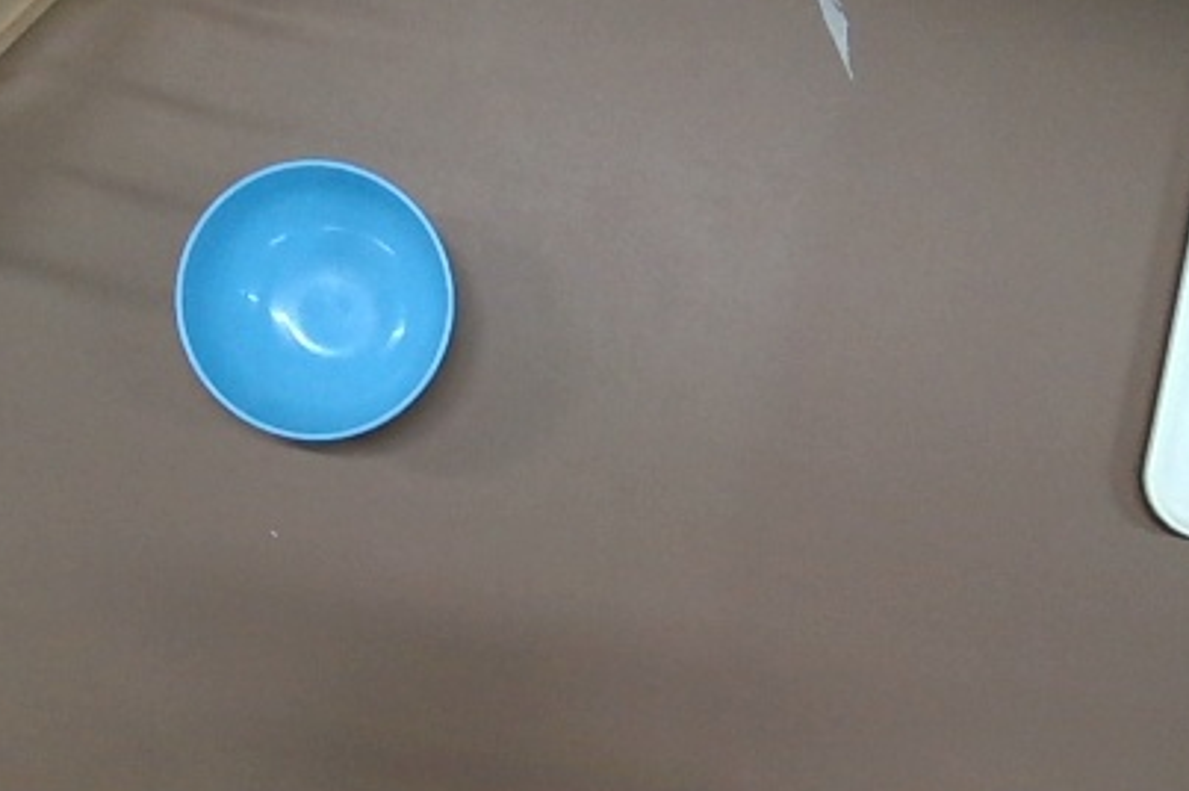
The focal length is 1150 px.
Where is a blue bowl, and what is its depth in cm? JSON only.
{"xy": [314, 299], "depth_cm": 58.9}
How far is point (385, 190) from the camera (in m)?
0.552
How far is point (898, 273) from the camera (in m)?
0.602
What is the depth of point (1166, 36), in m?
0.595
